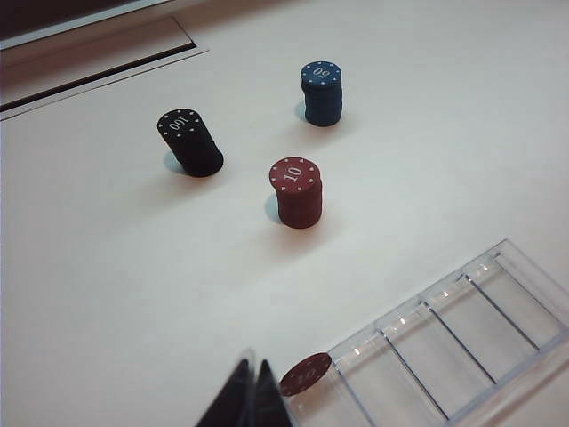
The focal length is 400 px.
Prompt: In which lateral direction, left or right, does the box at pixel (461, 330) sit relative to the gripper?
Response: I'm going with right.

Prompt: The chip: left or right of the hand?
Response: From what I can see, right.

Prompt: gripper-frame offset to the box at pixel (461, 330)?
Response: It's 13.0 centimeters to the right, 13.5 centimeters down and 15.1 centimeters forward in the gripper's frame.

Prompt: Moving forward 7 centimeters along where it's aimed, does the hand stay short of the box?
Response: Yes.

